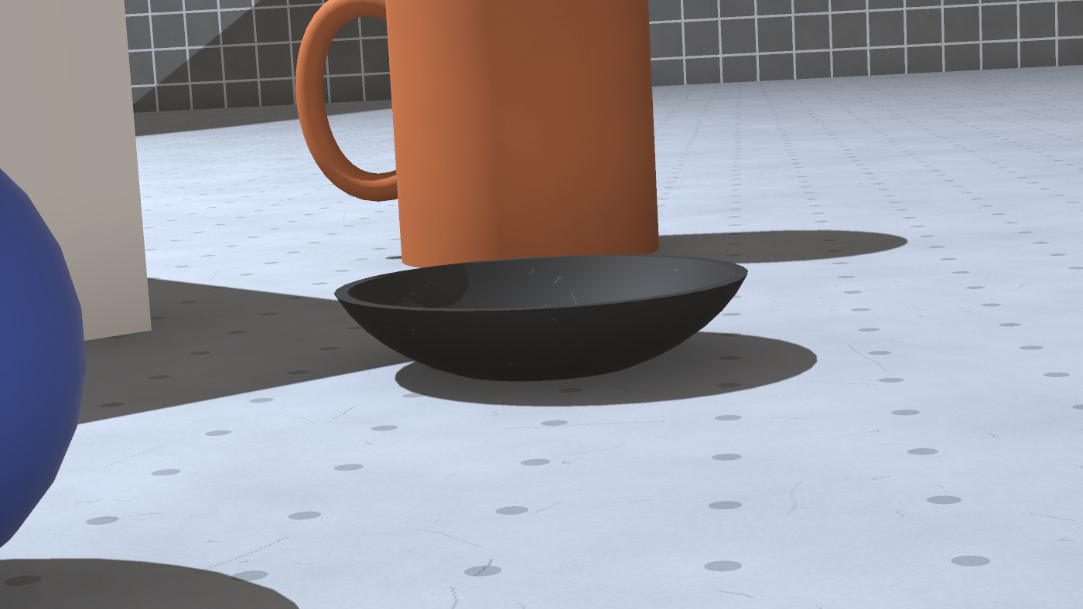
Checking the bowl at pixel (542, 329) against the mug at pixel (503, 126), the one with less depth is the bowl.
Seen from the camera, the surface at (483, 301) lies at a depth of 45.0 cm.
The estimated depth of the surface at (277, 168) from the camera is 125.0 cm.
The photo places the surface at (574, 243) at a depth of 60.1 cm.
The surface at (722, 49) has a depth from the camera of 298.2 cm.
The surface at (87, 130) appears at a camera distance of 48.8 cm.
